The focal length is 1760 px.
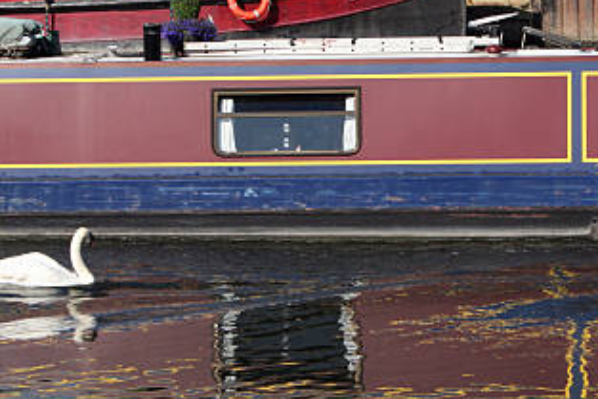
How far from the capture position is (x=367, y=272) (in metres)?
16.5

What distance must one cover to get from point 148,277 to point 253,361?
3.22 meters

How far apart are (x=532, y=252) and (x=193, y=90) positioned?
3693mm

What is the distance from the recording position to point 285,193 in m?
17.3

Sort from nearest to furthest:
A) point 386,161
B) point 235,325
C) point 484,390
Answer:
point 484,390
point 235,325
point 386,161

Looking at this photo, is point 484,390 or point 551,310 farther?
point 551,310

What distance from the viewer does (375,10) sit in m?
28.7

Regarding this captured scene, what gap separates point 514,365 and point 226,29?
1622 centimetres

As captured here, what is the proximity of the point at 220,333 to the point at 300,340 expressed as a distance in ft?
2.23

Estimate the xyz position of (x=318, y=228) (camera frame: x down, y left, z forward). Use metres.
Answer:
(0.28, -0.19, 17.28)

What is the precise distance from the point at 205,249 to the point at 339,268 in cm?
154

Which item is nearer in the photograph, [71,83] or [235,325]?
[235,325]

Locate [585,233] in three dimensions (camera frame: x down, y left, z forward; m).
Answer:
(0.33, -2.77, 16.89)

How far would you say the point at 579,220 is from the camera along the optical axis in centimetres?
1691

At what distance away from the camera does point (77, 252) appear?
15784mm

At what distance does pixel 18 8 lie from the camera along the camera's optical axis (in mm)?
28351

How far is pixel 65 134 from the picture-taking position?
57.9ft

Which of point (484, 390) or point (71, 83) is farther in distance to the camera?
point (71, 83)

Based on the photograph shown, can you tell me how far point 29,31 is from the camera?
18439 mm

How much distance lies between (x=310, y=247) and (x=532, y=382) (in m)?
5.16

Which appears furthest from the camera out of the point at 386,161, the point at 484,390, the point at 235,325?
the point at 386,161

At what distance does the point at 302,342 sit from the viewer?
14.1 m

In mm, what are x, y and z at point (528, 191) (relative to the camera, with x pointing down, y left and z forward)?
(-73, -2224, 16994)
